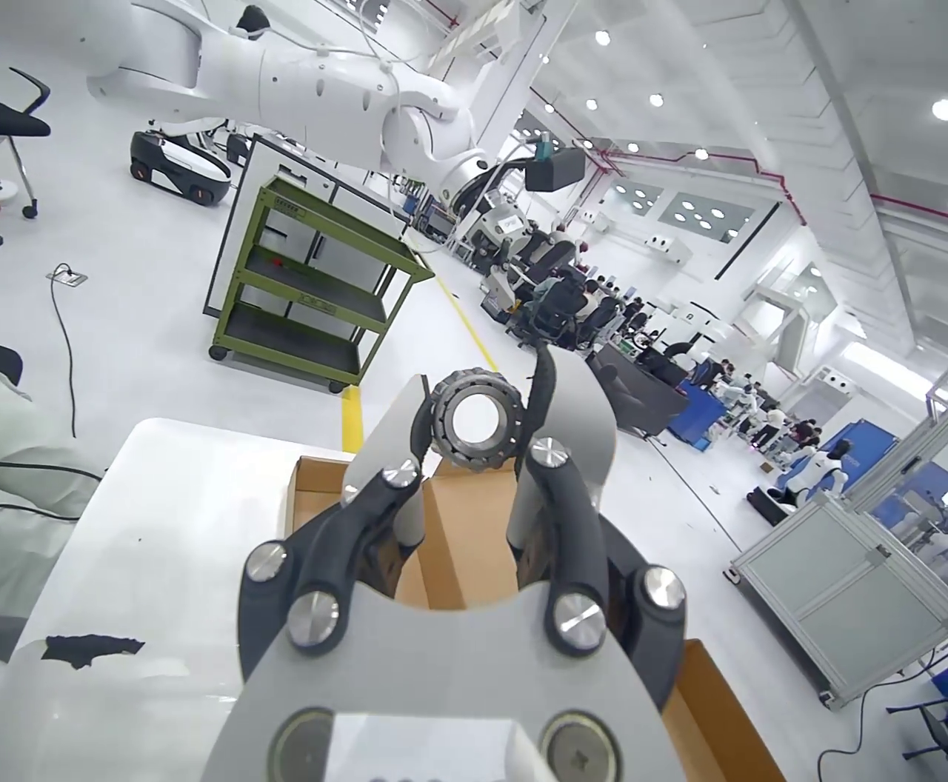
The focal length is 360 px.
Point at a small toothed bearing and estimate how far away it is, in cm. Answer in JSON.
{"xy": [462, 383], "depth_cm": 12.2}
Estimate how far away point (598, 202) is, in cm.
691.8
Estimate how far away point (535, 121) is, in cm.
660.7
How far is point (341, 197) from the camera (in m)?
1.51
